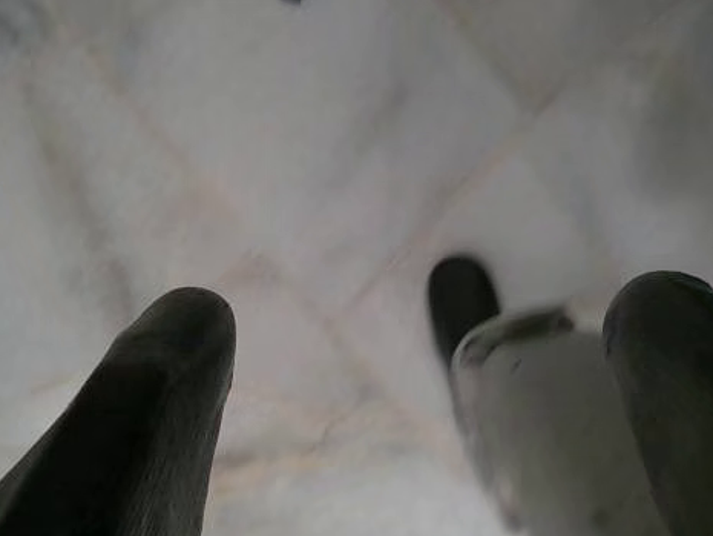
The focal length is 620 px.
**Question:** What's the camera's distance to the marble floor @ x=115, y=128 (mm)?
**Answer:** 617 millimeters

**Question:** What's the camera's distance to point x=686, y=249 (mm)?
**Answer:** 572 millimeters

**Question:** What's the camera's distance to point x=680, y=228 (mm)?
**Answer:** 571 millimeters

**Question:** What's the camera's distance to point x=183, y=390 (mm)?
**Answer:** 75 millimeters

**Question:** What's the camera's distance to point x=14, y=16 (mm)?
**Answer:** 619 millimeters

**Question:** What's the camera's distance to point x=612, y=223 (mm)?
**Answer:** 576 millimeters

